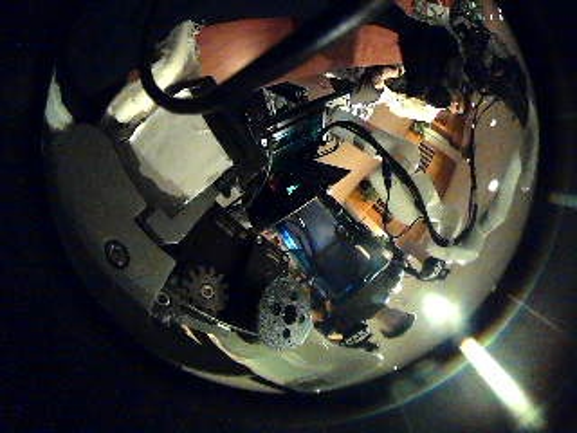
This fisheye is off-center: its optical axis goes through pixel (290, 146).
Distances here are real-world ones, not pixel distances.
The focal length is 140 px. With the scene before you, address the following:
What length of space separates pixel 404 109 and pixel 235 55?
1.199 m

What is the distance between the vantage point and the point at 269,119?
0.382 metres

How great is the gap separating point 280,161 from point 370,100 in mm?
830

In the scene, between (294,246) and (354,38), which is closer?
(354,38)

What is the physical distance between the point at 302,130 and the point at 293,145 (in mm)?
57

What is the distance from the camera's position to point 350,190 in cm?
415.2

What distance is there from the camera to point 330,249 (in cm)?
60.4

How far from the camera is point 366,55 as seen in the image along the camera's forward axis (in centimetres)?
33.7

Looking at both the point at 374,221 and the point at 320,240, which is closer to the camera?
the point at 320,240

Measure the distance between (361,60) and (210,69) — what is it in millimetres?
402

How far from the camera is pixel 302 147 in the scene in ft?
1.600

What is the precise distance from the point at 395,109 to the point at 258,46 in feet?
3.783

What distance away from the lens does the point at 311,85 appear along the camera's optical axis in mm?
1202

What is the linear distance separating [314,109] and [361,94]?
1.989 feet

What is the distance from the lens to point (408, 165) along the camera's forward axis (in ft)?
0.846

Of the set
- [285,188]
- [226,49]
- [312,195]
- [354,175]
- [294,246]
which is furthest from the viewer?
[354,175]

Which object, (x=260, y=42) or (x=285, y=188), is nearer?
(x=260, y=42)

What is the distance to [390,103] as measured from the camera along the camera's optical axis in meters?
0.907

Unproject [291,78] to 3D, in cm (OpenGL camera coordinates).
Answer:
(0.1, 14.0, -26.5)

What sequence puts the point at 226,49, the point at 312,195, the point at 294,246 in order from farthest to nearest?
1. the point at 294,246
2. the point at 312,195
3. the point at 226,49

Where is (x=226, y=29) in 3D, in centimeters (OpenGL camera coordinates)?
(-9.9, 17.8, -15.4)

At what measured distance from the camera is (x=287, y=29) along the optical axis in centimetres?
20.1

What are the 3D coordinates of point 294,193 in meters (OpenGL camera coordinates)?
(0.014, -0.160, -0.442)
